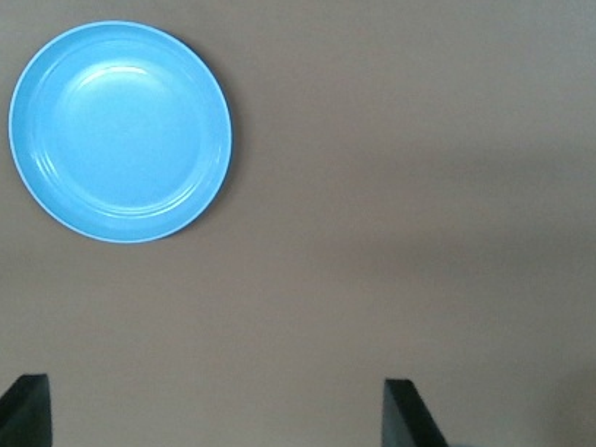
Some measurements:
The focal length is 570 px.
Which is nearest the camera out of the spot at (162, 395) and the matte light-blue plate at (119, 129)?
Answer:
The matte light-blue plate at (119, 129).
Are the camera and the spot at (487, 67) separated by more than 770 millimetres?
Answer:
No.
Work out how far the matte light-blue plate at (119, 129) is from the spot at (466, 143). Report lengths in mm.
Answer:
315 millimetres.
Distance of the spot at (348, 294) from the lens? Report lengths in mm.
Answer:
559 millimetres.
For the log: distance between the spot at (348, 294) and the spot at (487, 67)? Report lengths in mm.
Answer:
244 millimetres.
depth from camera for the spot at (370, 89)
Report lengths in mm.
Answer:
503 millimetres.
